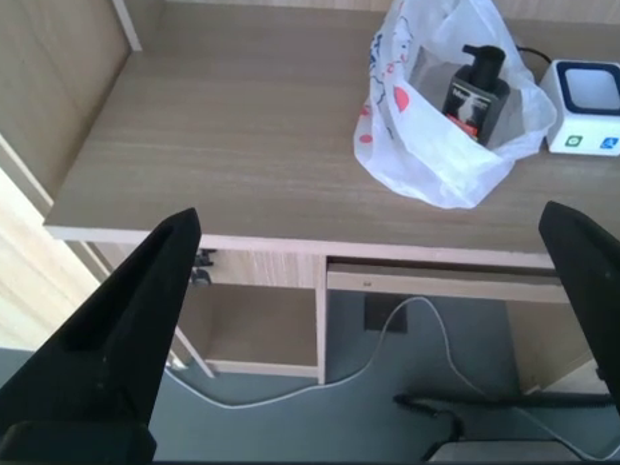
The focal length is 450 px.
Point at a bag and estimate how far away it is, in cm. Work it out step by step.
Pixel: (417, 152)
Edge pixels: (370, 83), (555, 116)
Span in the image = sqrt((555 - 370)^2 + (116 - 83)^2) = 188 px
True span ≈ 21.2 cm
Distance = focal length * true span / span in the image = 450 * 21.2 / 188 = 50.7 cm
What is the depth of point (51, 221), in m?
0.49
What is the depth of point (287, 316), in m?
1.05
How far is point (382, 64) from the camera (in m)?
0.53
